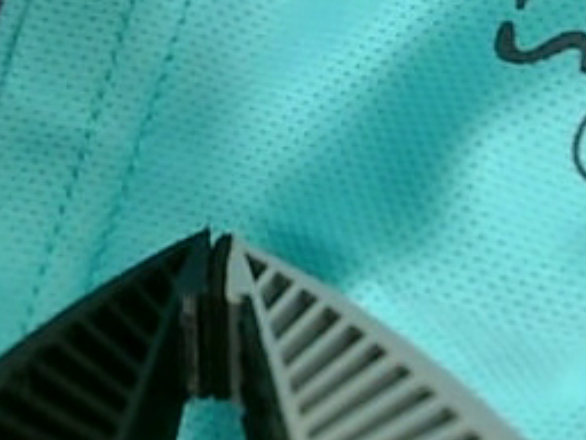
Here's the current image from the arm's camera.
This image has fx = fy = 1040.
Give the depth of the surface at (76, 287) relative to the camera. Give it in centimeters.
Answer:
The z-distance from the camera to the surface at (76, 287) is 12.8 cm.
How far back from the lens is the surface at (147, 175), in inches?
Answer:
The surface at (147, 175) appears at a camera distance of 5.0 in.
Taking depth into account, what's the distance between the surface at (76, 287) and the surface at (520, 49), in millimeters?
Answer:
Between the surface at (76, 287) and the surface at (520, 49), the distance is 62 mm.
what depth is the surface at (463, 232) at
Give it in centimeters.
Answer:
The surface at (463, 232) appears at a camera distance of 12.9 cm.
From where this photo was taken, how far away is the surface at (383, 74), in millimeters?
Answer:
Relative to the camera, the surface at (383, 74) sits at a depth of 128 mm.
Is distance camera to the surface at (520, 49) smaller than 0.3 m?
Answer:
yes
